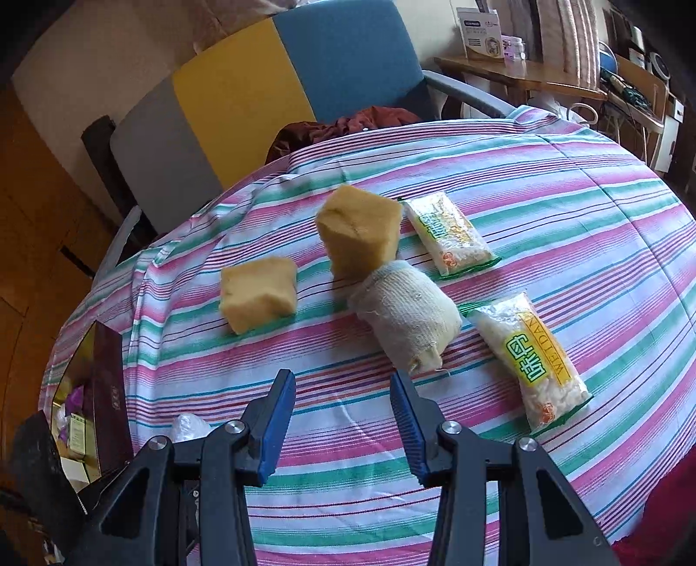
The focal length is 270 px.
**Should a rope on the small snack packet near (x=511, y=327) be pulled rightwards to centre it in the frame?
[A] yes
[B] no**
[B] no

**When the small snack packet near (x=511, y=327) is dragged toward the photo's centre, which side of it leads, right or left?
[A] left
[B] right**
[A] left

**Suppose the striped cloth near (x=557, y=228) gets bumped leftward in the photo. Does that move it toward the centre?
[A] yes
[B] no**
[A] yes

